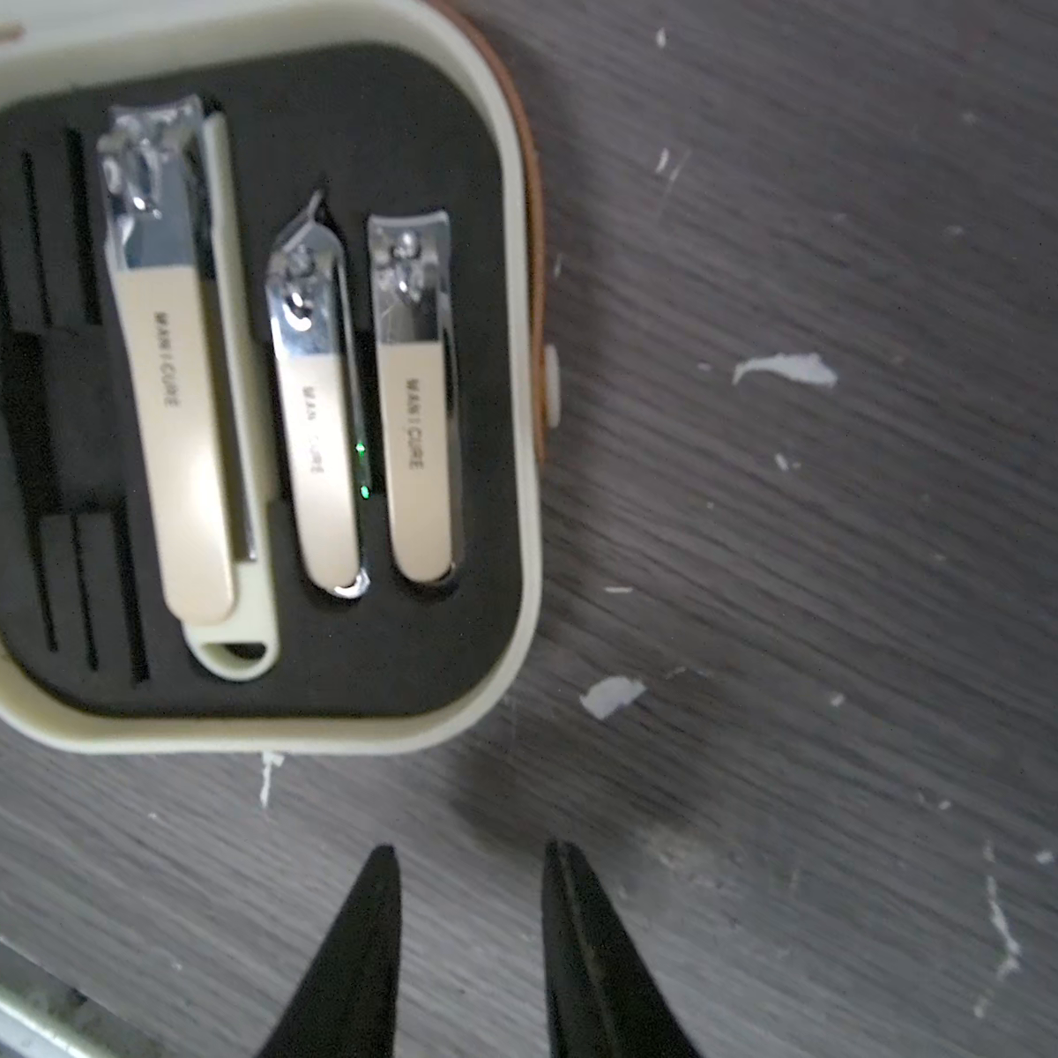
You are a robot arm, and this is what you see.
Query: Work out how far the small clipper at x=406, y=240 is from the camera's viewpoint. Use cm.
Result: ~9.1 centimetres
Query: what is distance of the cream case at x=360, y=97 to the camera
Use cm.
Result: ~9.0 centimetres
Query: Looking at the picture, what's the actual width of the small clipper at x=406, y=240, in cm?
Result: ~1.2 centimetres
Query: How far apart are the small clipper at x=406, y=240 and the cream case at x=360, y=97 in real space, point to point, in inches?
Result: ~0.8 inches
